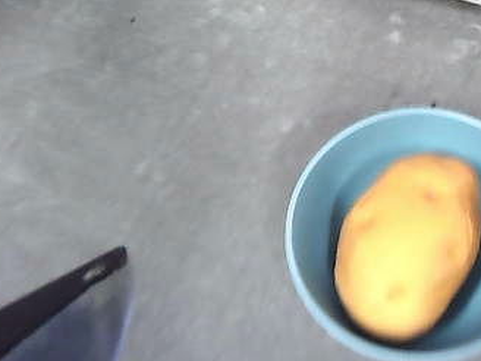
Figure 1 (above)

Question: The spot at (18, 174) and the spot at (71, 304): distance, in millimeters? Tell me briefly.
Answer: About 363 mm apart.

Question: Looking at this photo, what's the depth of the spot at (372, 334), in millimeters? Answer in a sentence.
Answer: It's about 300 mm away.

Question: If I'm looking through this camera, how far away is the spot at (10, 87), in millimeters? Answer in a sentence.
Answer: The spot at (10, 87) sits about 470 mm away.

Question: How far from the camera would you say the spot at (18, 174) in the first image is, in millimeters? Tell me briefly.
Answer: Maybe 439 mm.

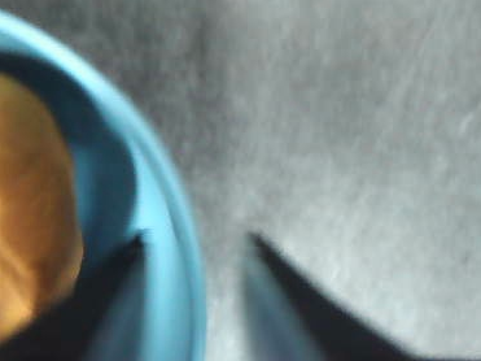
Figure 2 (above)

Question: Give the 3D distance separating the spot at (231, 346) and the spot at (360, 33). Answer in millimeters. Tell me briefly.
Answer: About 93 mm, straight-line.

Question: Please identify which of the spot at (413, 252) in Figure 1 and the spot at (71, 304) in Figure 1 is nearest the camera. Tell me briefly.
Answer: The spot at (71, 304) in Figure 1, I think.

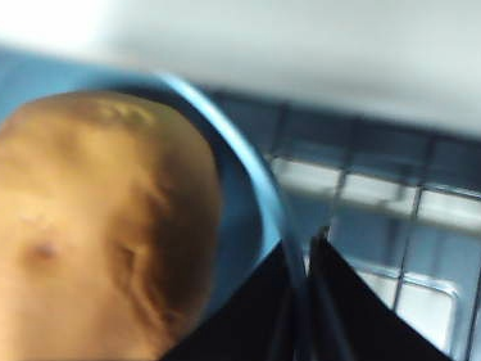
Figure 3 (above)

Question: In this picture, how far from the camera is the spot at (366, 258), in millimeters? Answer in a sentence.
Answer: The camera is 216 mm from the spot at (366, 258).

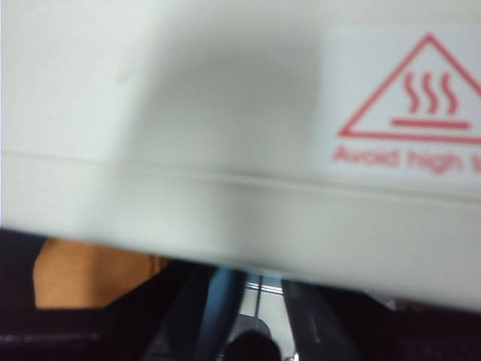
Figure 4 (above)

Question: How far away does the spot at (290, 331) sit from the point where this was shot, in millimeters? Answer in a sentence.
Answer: The depth is 232 mm.

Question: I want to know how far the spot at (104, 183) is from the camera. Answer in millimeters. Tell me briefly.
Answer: Approximately 62 mm.

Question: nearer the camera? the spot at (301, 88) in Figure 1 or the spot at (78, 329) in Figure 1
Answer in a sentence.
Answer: Pretty sure it's the spot at (78, 329) in Figure 1.

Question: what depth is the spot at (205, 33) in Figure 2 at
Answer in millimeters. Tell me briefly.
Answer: About 156 mm from the camera.

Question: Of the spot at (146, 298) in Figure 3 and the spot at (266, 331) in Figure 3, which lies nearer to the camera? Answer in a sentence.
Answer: The spot at (266, 331) in Figure 3 is nearer.

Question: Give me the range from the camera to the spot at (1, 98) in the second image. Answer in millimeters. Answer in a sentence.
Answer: The camera is 121 mm from the spot at (1, 98) in the second image.

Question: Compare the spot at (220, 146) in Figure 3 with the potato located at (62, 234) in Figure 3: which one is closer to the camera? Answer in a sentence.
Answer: I'd say the potato located at (62, 234) in Figure 3.

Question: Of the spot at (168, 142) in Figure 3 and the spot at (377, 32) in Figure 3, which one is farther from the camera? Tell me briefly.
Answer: Looks like the spot at (168, 142) in Figure 3.

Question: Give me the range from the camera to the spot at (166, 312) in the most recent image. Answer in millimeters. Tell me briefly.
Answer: Estimated at 75 mm.

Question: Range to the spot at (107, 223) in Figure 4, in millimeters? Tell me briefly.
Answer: Around 62 mm.

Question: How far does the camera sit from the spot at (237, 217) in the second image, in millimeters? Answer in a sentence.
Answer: The depth is 164 mm.

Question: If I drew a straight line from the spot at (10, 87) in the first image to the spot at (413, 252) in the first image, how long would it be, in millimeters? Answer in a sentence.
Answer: It's about 308 mm.

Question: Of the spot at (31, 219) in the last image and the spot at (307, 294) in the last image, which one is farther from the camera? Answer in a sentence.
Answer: My answer is the spot at (307, 294) in the last image.

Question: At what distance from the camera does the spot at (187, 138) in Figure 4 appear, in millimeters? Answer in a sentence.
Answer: It's roughly 60 mm from the lens.

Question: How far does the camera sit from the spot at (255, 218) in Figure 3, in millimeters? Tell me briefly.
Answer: 145 mm.

